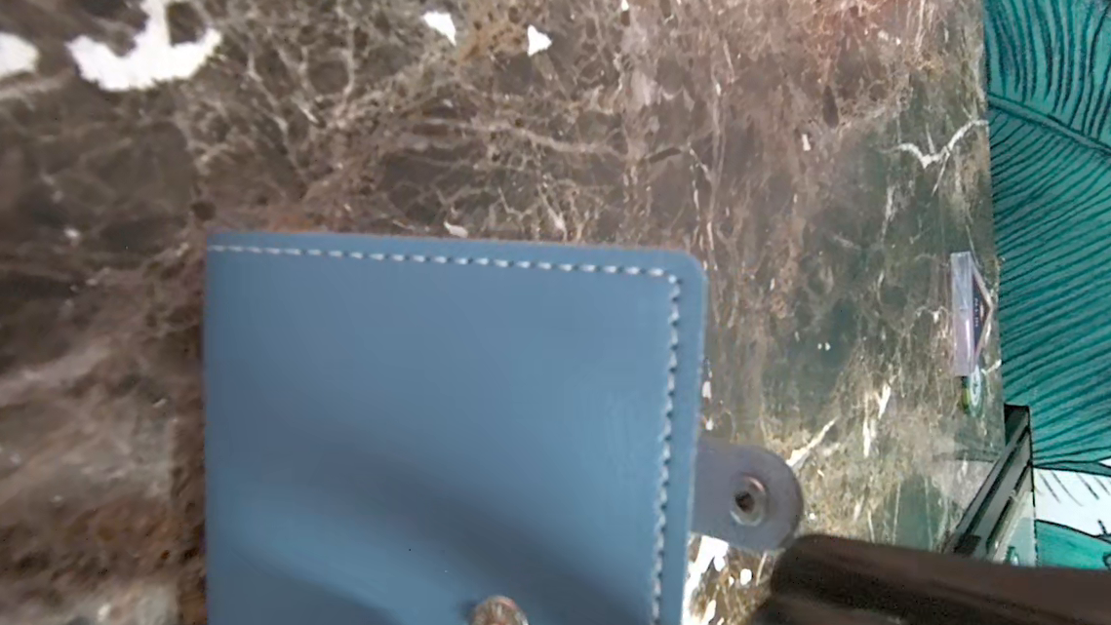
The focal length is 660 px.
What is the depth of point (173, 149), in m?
0.098
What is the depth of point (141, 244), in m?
0.095
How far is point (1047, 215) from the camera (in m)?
0.521
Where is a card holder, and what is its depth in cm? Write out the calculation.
Position in the image: (429, 424)
Opposite edges: (208, 585), (684, 585)
Size in pixels = 684 − 208 = 476 px
Actual size ≈ 6.7 cm
Distance from the camera = focal length × actual size ÷ size in pixels = 660 × 6.7 ÷ 476 = 9.3 cm
